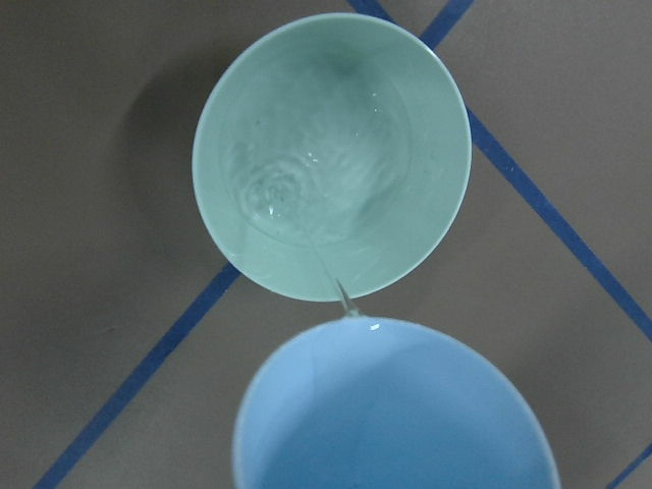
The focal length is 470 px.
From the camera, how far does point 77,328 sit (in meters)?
0.242

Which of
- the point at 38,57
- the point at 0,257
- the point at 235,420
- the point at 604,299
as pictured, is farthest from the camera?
the point at 604,299

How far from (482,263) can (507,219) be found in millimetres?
30

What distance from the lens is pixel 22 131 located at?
0.671 ft

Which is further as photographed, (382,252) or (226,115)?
(382,252)

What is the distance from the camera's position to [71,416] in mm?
258

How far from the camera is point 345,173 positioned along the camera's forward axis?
242 millimetres

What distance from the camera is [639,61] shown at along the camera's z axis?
10.33 inches

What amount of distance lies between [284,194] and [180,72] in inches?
2.89

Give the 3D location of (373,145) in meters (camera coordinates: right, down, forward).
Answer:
(0.024, -0.050, 0.239)

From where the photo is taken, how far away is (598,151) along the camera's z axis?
0.278 meters

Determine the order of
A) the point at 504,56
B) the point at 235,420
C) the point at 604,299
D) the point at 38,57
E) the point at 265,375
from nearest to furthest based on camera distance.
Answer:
the point at 265,375 < the point at 38,57 < the point at 504,56 < the point at 235,420 < the point at 604,299

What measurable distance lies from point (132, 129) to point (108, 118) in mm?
11

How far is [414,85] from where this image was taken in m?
0.210

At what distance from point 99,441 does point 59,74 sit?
19.7 centimetres

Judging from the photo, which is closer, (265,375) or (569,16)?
(265,375)

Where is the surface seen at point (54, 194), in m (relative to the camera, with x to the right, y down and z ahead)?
(-0.125, -0.022, 0.217)

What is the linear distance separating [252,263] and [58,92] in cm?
11.1

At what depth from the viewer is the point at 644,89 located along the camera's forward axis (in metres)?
0.269

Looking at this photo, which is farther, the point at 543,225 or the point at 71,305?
the point at 543,225

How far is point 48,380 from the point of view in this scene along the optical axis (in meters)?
0.248

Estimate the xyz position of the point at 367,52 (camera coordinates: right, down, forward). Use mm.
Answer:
(18, -83, 204)
